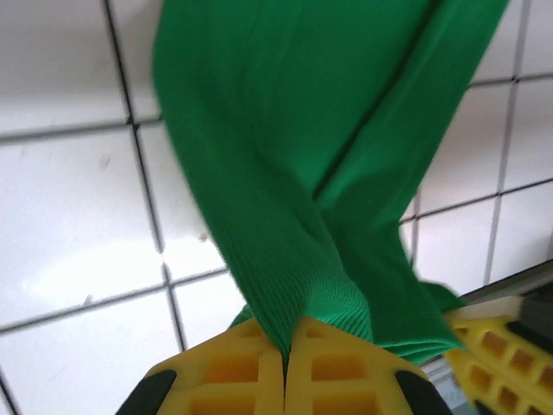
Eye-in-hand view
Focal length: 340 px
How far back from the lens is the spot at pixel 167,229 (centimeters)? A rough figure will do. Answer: 20
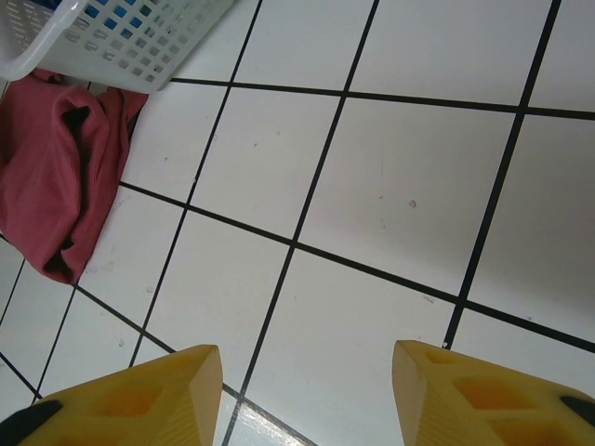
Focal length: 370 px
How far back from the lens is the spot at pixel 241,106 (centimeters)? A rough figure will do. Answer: 27
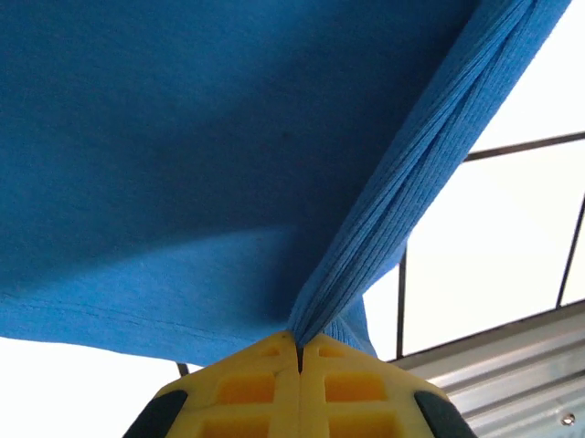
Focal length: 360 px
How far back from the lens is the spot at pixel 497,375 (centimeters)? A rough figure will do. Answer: 21
